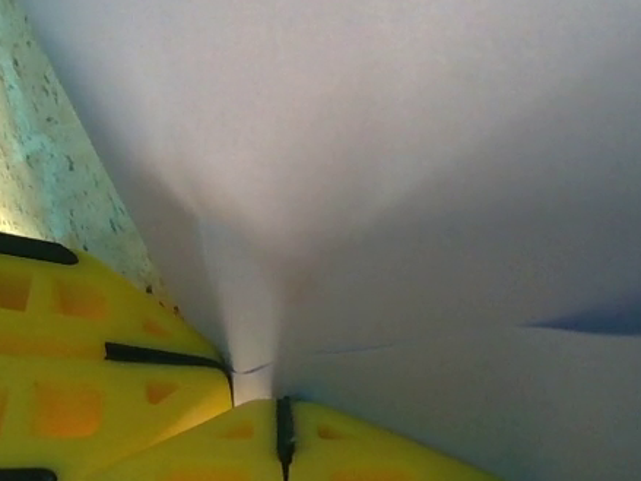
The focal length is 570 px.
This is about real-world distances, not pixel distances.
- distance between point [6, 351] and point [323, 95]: 6.4 centimeters
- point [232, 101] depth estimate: 7.5 centimeters
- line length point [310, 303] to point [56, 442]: 3.8 centimeters
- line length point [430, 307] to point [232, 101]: 3.6 centimeters
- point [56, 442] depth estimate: 7.3 centimeters
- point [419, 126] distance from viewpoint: 5.7 centimeters
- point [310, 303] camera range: 8.0 centimeters
